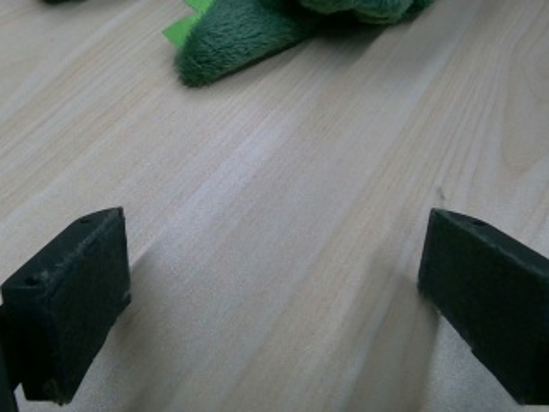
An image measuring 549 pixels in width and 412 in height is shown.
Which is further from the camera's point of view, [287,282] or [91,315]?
[287,282]

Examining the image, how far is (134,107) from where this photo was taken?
5.09 inches

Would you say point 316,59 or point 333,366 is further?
point 316,59

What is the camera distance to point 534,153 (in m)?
0.132

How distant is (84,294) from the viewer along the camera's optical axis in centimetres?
6.5

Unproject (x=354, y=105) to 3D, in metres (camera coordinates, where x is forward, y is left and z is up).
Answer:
(0.137, -0.028, 0.036)

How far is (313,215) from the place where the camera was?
4.52 inches

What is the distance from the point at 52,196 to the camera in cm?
11.0

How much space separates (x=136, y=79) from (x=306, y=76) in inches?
2.53

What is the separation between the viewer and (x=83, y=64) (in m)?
0.138

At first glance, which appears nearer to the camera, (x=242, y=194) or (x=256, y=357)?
(x=256, y=357)

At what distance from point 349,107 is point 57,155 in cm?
10.2

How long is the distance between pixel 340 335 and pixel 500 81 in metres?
0.117

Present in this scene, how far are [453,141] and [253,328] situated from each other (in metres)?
0.093

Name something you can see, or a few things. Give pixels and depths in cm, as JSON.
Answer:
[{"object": "garment", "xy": [247, 30], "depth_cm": 13.4}]

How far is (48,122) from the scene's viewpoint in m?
0.124

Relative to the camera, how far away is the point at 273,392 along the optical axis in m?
0.091

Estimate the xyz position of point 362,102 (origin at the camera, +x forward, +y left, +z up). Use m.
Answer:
(0.138, -0.032, 0.038)
